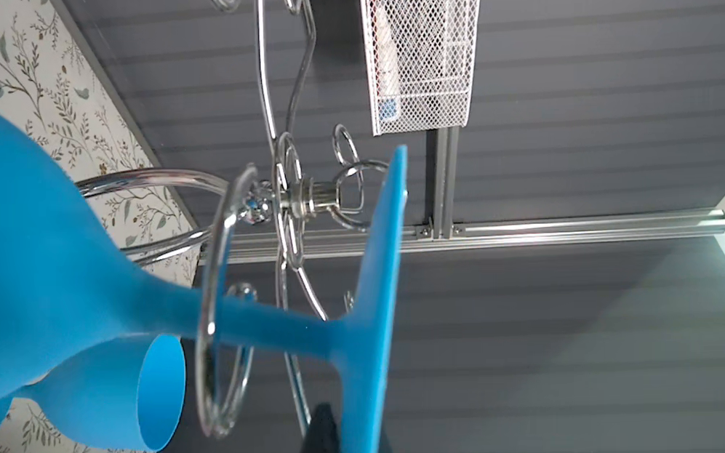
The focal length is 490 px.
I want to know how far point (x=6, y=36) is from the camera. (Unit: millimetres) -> Approx. 437 millimetres
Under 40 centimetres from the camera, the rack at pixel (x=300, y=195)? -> Yes
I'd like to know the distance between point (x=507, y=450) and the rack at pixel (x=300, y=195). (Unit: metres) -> Approx. 0.682 metres
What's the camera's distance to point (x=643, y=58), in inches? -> Approx. 24.7 inches
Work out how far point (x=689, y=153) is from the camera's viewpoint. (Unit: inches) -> Approx. 30.6 inches
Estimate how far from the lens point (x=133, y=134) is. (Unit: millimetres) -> Approx. 669 millimetres
